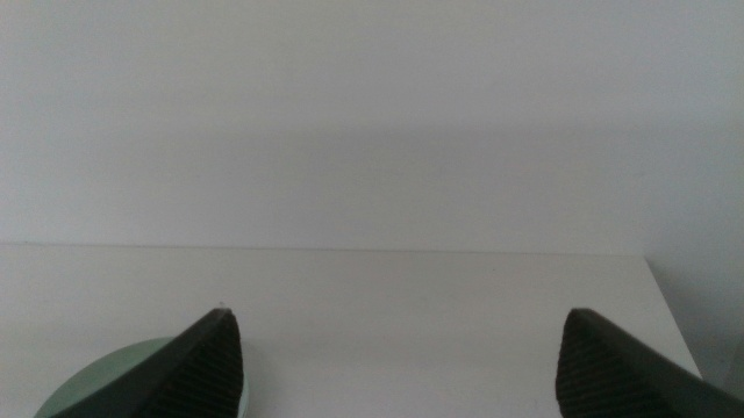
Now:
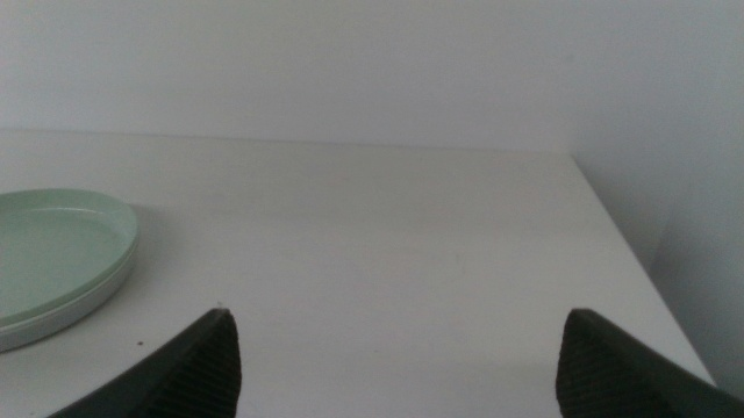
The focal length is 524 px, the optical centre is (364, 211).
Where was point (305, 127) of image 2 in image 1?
[386, 239]
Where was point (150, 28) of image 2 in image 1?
[247, 165]
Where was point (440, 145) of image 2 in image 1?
[516, 252]
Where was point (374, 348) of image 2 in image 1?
out of view
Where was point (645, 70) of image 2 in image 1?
[727, 182]
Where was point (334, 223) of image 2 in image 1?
[421, 363]
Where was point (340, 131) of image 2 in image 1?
[419, 242]
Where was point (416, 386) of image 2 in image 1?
out of view
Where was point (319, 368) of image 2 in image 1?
out of view
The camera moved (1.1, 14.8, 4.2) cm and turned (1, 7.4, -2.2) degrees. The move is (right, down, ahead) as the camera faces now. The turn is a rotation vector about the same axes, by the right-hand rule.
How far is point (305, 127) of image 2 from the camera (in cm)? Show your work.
Match in image 1: (386, 239)
Lens distortion: small
Without the rotation = (386, 239) rotated by (-1, -7.4, 2.2) degrees = (317, 248)
Disparity in y = 248 - 127 = 121 px
Pixels from centre = 248 - 211 = 37 px
Depth = (focal length * move down - pixels from centre * move ahead) / disparity = (524 * 14.8 - 37 * 4.2) / 121 = (7755.2 - 155.4) / 121 = 7599.8 / 121 = 62.8 cm
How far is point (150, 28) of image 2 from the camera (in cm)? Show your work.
Match in image 1: (247, 165)
Lens distortion: small
Without the rotation = (247, 165) rotated by (-1, -7.4, 2.2) degrees = (175, 167)
Disparity in y = 167 - 28 = 139 px
Pixels from centre = 167 - 211 = -44 px
Depth = (focal length * move down - pixels from centre * move ahead) / disparity = (524 * 14.8 - (-44) * 4.2) / 139 = (7755.2 - (-184.8)) / 139 = 7940 / 139 = 57.1 cm
